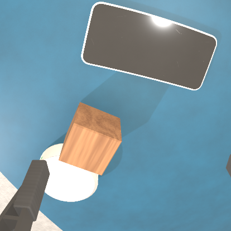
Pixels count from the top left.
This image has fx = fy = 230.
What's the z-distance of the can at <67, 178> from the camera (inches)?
11.0 inches.
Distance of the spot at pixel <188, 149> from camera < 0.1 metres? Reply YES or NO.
NO.
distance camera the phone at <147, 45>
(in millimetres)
230 millimetres.
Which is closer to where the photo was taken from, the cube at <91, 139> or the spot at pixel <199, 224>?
The cube at <91, 139>.
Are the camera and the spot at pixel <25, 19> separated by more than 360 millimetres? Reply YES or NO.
NO.
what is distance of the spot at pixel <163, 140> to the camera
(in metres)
0.297 metres.
